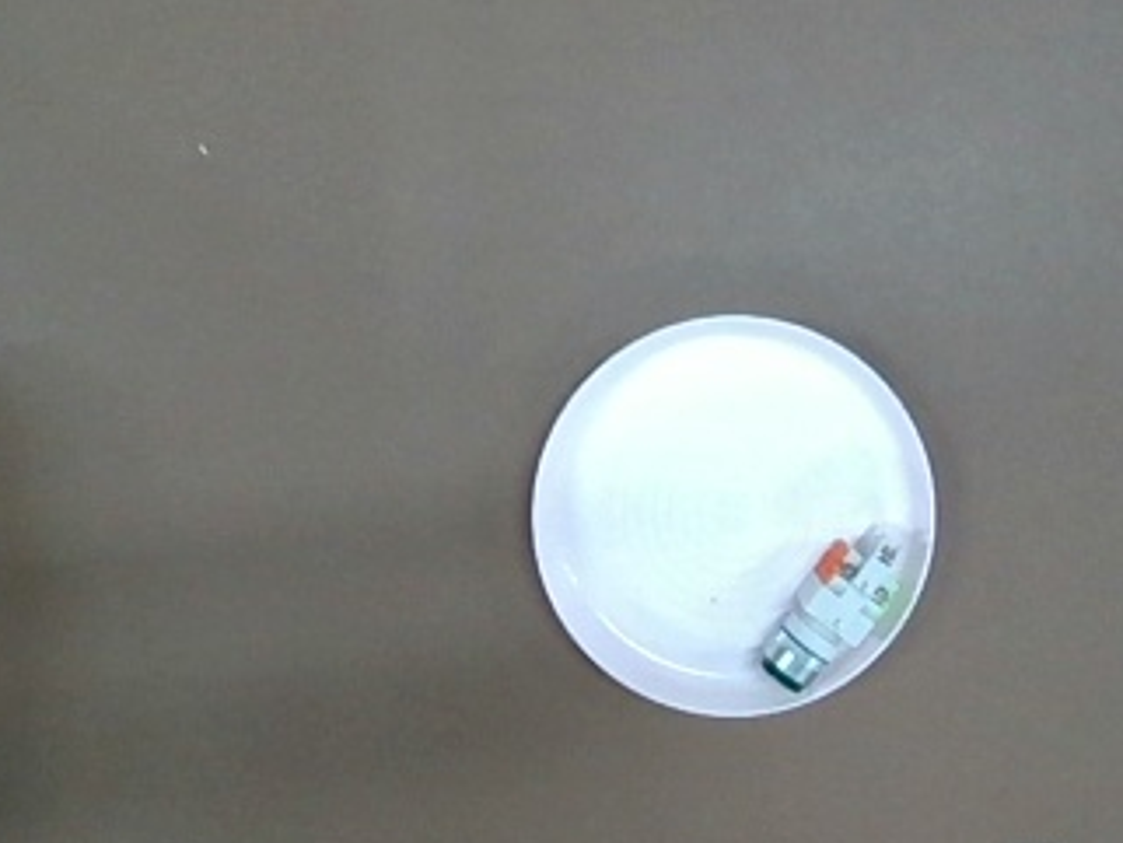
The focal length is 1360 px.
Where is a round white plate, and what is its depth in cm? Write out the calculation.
Pixel: (729, 449)
Endpoints: (533, 515), (932, 515)
Size in the image = 932 − 533 = 399 px
Real size ≈ 18.3 cm
Depth = focal length × real size ÷ size in the image = 1360 × 18.3 ÷ 399 = 62.4 cm
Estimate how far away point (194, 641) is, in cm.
63.4
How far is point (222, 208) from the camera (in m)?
0.624
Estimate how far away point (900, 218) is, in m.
0.628
